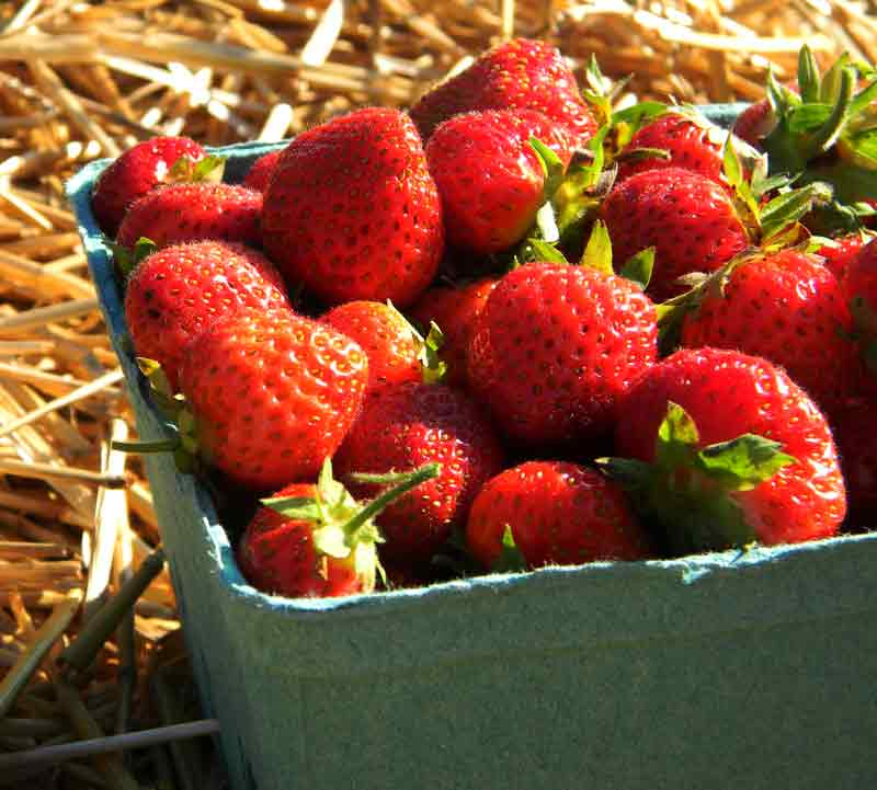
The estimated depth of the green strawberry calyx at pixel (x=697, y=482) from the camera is 410 mm.
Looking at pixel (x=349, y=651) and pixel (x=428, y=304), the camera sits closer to pixel (x=349, y=651).
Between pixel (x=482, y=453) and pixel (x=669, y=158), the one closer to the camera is pixel (x=482, y=453).
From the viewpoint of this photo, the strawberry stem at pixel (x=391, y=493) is 399 mm away.
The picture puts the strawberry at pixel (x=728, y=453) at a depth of 401 mm.
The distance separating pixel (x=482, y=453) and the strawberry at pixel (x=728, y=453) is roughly 56 mm.
